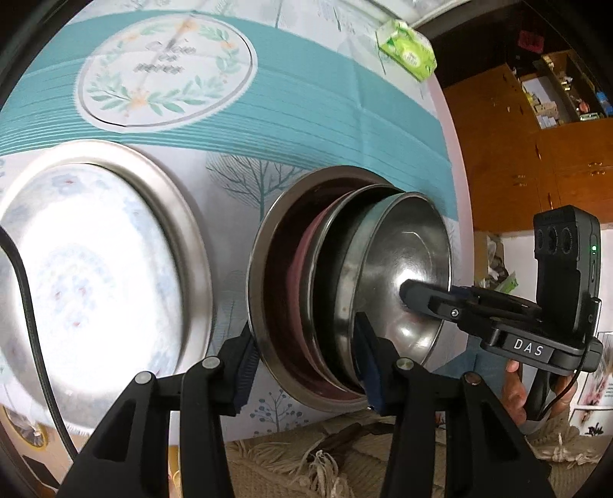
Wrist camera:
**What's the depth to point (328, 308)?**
I'd say 9.3 centimetres.

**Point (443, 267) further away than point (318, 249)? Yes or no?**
yes

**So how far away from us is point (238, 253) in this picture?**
Looks like 18.0 centimetres.

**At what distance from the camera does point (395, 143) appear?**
28.7 centimetres.

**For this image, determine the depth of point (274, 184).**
Roughly 19.7 centimetres.

